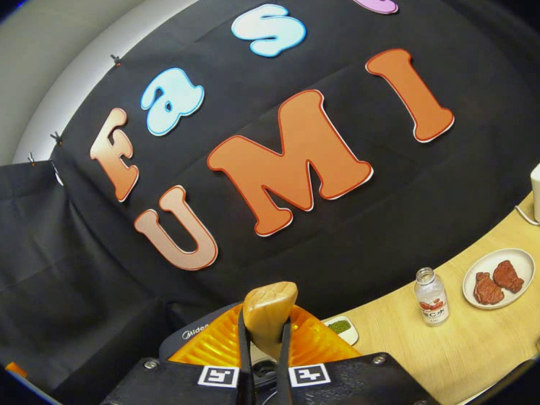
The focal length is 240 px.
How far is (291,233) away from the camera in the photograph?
640 millimetres

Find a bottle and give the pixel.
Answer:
(431, 298)

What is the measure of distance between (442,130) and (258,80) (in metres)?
0.520

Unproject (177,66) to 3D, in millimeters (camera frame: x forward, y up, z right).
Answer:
(573, 482, -285)

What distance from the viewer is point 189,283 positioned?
82.1 cm

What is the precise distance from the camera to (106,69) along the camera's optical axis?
632 millimetres

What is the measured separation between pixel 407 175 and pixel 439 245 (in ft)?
0.894

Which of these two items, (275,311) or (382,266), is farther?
(382,266)

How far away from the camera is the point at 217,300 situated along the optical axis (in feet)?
2.695

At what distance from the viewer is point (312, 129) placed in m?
0.545

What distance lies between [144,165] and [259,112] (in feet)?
1.377

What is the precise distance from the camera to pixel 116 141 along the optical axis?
677 millimetres

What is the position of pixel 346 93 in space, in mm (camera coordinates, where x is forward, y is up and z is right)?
(503, 306, 194)

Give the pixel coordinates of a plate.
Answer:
[521,259]

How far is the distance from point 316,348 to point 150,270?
926 mm

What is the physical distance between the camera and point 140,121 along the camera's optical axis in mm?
642

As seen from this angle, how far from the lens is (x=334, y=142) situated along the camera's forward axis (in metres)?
0.543

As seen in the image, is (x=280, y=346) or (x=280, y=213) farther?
(x=280, y=213)
